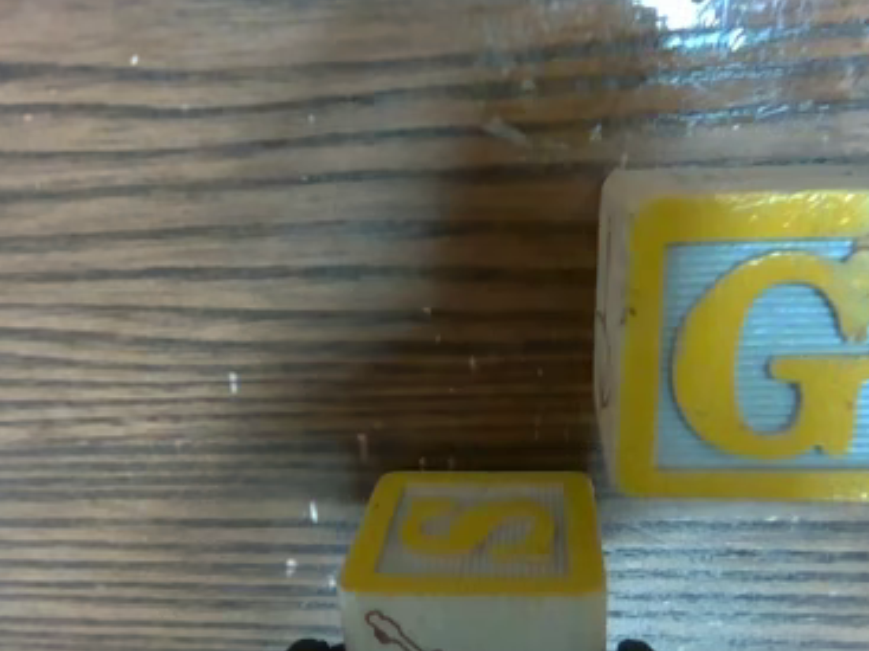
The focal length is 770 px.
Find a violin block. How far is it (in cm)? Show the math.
Location: (474, 593)
Edge pixels: (344, 637), (604, 637)
Span in pixels = 604 - 344 = 260 px
True span: about 3.0 cm
Distance = focal length * true span / span in pixels = 770 * 3.0 / 260 = 8.9 cm
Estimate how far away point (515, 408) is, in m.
0.11
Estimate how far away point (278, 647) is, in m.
0.13
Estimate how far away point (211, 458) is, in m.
0.12
